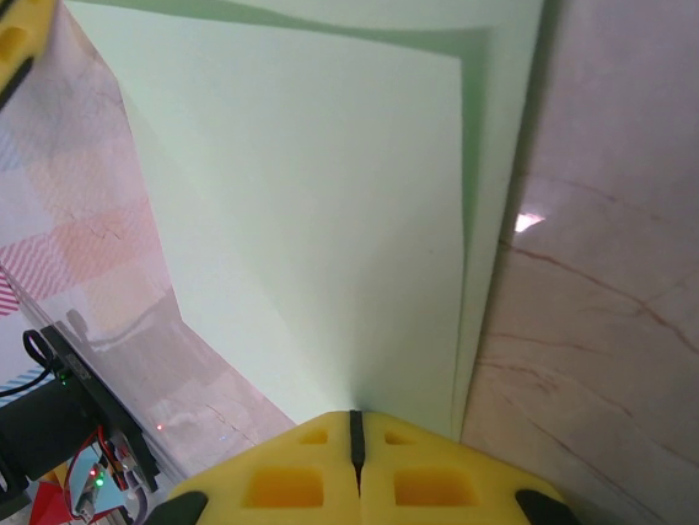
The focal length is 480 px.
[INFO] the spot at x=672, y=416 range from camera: 0.048 meters
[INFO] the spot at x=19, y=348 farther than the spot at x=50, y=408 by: 0.274 meters
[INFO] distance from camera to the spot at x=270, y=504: 0.072 meters
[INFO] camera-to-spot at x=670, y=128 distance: 0.038 meters
